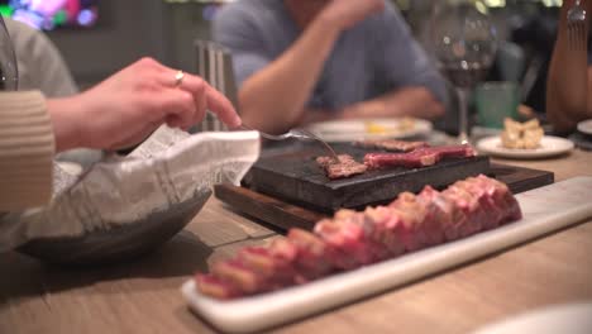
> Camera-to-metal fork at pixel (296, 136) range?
858 millimetres, roughly.
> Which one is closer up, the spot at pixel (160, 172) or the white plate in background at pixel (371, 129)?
Pretty sure it's the spot at pixel (160, 172).
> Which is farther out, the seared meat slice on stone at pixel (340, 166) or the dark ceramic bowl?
That's the seared meat slice on stone.
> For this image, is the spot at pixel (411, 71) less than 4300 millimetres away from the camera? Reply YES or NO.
YES.
